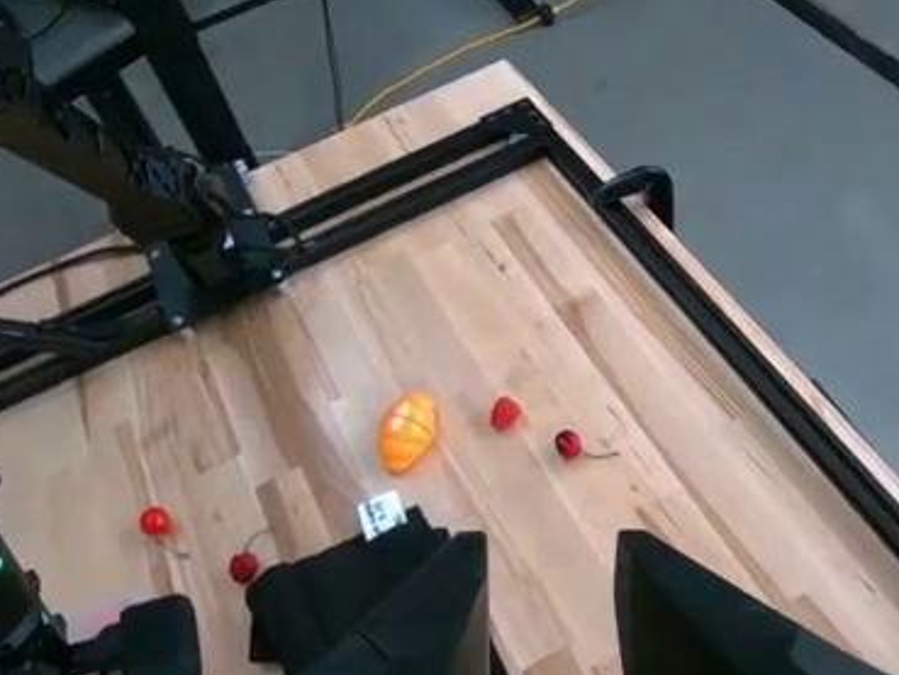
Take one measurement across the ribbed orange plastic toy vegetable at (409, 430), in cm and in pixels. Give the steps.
Actual size: about 6.4 cm
Edges: (409, 393), (409, 469)
Size in pixels = 469 - 393 = 76 px
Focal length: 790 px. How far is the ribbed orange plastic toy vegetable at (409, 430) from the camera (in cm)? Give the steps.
Distance = focal length * actual size / size in pixels = 790 * 6.4 / 76 = 66.5 cm
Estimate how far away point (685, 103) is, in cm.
212.9
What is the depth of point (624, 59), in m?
2.264
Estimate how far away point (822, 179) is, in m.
1.918
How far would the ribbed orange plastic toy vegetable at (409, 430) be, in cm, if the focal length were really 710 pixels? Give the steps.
Distance = focal length * actual size / size in pixels = 710 * 6.4 / 76 = 59.8 cm
